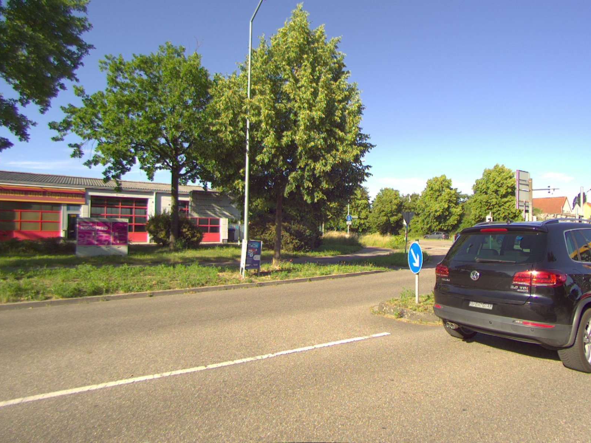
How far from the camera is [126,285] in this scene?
9619 mm

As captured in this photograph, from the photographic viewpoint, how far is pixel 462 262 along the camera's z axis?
4.43m

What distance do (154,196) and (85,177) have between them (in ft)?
22.0

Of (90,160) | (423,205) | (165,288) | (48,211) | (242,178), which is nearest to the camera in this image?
(165,288)

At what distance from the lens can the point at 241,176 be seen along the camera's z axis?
42.6 feet

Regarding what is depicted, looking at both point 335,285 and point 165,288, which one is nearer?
point 165,288

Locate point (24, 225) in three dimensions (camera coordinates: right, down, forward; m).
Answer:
(-18.69, 0.27, 26.11)

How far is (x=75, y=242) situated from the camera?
16252 mm

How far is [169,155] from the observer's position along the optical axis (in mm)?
19289

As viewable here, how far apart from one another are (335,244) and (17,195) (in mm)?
22210

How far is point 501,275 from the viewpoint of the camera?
3.93 meters

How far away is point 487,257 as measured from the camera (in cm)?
416

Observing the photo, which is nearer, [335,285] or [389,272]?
[335,285]

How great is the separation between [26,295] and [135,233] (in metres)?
22.3

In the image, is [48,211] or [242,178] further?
[48,211]

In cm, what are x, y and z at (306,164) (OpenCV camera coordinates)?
(39, -185, 1229)

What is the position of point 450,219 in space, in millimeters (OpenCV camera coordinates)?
(29022, -384, 66494)

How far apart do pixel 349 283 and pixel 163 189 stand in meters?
23.6

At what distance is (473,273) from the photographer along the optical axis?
14.0 feet

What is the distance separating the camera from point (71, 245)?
18.0m

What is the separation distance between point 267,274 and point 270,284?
119cm

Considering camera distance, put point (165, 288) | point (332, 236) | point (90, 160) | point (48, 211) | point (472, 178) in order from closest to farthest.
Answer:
point (165, 288), point (90, 160), point (48, 211), point (332, 236), point (472, 178)

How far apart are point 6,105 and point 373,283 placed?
10.5m
